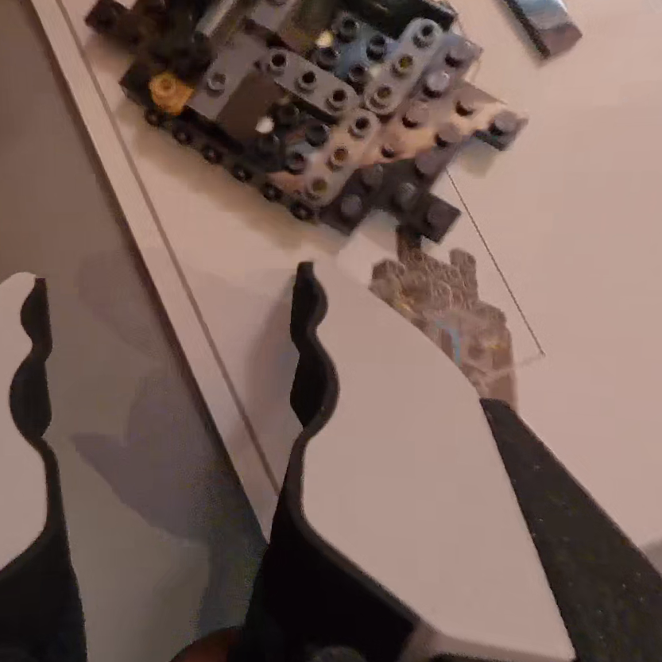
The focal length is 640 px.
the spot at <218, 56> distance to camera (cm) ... 14
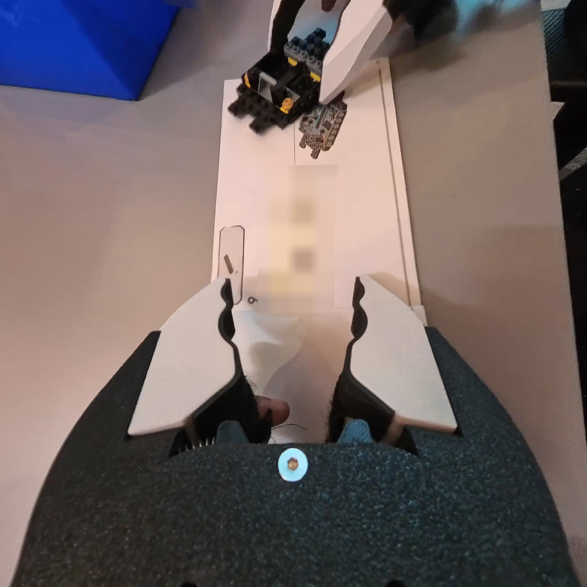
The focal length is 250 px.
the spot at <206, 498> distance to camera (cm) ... 5
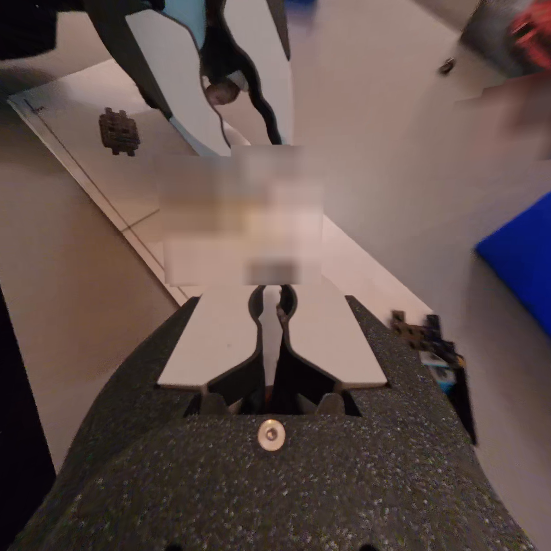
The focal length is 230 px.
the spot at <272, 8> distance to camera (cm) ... 13
